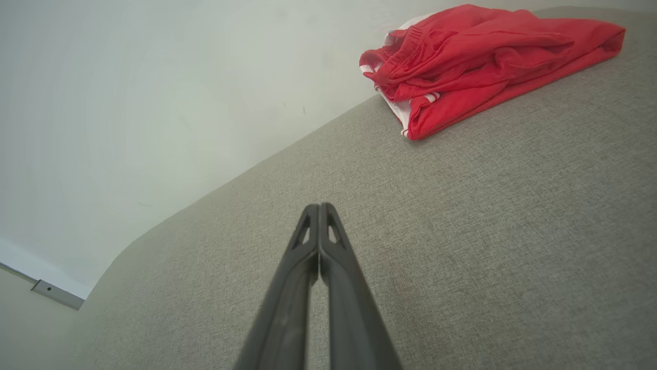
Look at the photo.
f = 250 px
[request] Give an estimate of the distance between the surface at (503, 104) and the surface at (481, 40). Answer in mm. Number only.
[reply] 57
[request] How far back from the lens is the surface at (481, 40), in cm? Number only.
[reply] 20.4
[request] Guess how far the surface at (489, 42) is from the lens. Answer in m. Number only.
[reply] 0.202
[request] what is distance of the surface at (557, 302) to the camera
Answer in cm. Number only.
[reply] 11.3
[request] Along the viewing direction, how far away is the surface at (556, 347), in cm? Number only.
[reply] 10.5
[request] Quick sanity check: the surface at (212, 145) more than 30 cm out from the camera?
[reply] yes
